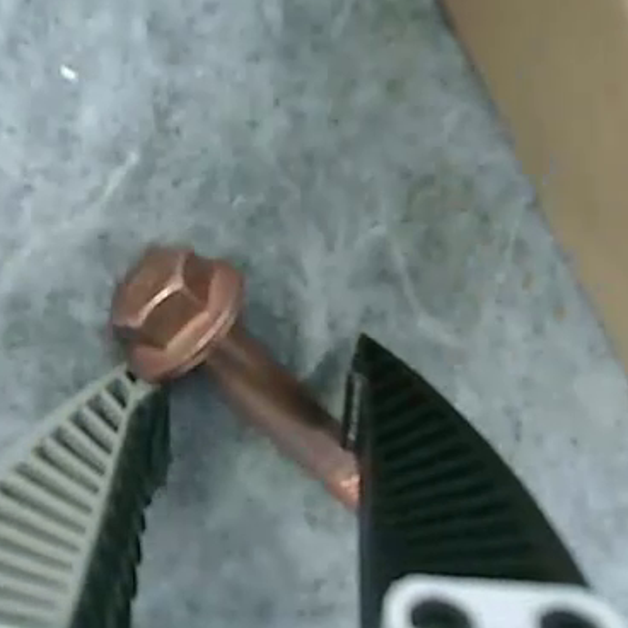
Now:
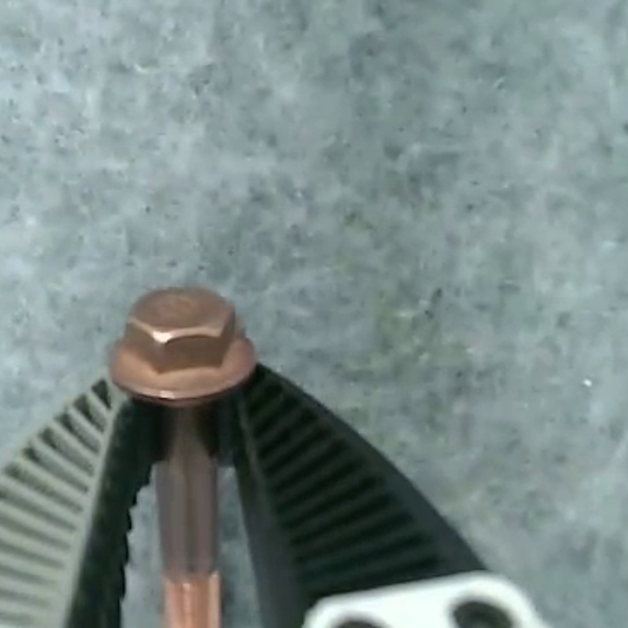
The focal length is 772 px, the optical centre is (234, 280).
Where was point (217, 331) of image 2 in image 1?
moved
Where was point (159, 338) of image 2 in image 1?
moved
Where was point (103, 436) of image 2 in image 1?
on the gripper
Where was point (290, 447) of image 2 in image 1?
on the gripper
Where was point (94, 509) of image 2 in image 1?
on the gripper
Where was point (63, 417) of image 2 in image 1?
on the gripper
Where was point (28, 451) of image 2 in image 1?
on the gripper
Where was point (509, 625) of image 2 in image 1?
on the gripper
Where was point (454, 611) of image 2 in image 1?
on the gripper
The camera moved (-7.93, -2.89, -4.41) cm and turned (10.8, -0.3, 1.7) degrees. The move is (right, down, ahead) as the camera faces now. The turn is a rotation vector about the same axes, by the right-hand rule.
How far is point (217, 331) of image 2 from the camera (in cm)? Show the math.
Match in image 1: it moved, so can't triangulate
Estimated depth ≈ 11.1 cm
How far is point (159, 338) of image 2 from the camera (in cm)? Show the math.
Match in image 1: it moved, so can't triangulate
Estimated depth ≈ 11.0 cm
